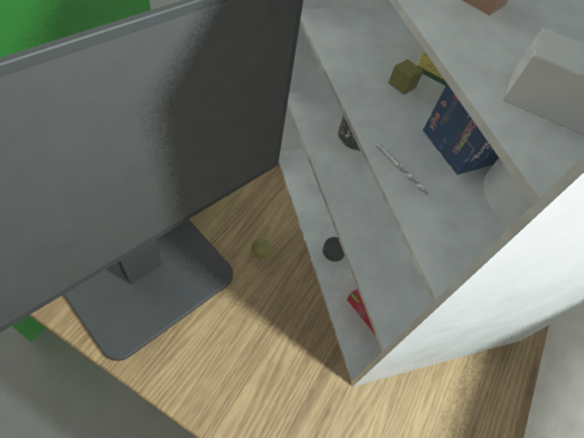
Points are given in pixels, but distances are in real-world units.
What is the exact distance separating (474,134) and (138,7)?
98.9 centimetres

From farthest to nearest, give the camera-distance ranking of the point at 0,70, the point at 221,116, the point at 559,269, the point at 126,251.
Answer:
the point at 126,251 → the point at 221,116 → the point at 559,269 → the point at 0,70

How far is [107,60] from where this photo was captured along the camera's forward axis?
34.6cm

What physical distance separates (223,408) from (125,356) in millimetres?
153

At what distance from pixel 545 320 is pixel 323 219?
0.370 meters

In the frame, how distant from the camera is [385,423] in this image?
58.3 cm

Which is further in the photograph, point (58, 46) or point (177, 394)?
point (177, 394)

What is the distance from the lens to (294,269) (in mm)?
700

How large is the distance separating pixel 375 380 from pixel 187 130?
43.3cm

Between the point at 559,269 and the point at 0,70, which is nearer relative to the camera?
the point at 0,70

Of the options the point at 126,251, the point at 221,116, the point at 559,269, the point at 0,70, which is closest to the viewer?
the point at 0,70

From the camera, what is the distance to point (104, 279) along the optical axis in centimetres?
63.7

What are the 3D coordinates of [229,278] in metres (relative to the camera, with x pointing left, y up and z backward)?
(0.099, -0.095, -0.665)

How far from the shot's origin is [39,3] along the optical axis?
846 mm

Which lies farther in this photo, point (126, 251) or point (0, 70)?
point (126, 251)

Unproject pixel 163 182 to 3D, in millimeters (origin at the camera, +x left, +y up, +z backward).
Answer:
(155, 45, -506)

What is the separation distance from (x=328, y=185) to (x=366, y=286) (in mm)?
163

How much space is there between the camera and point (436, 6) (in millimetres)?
353

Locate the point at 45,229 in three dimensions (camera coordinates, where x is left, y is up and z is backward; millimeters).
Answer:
(250, -11, -425)

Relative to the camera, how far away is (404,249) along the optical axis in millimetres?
566

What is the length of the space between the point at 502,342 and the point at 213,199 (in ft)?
1.610

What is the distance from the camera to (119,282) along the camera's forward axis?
2.092 ft

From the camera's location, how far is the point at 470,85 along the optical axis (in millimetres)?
297
